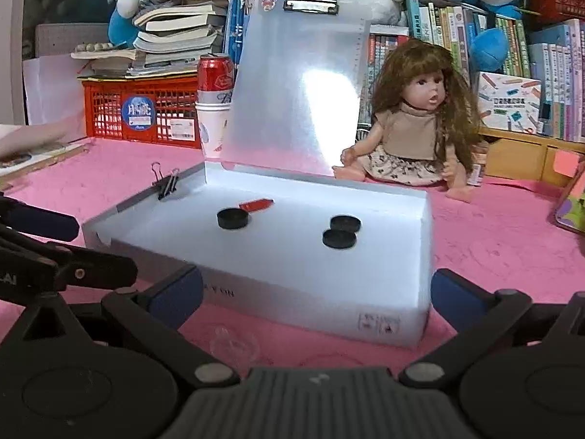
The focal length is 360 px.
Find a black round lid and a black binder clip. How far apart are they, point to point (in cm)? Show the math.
Black round lid: pixel (231, 217), depth ~ 37.2 cm
Black binder clip: pixel (167, 184), depth ~ 39.7 cm
Offset across the image ~ 9.2 cm
Depth offset = 39.7 - 37.2 = 2.5 cm
Straight-line distance = sqrt(offset across the image**2 + depth offset**2) = sqrt(9.2**2 + 2.5**2) = 9.5 cm
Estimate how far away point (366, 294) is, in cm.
27.9
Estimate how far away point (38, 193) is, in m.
0.417
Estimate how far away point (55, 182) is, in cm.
46.2
